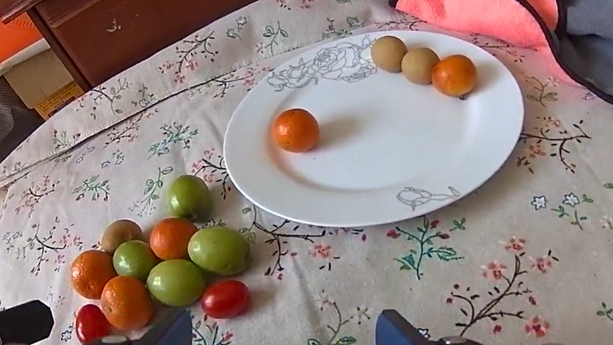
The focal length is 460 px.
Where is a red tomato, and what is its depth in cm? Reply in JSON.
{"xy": [224, 300], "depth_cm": 23.8}
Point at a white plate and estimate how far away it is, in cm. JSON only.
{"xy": [399, 149], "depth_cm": 27.8}
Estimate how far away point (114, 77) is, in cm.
43.4
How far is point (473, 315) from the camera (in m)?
0.198
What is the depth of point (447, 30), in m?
0.362
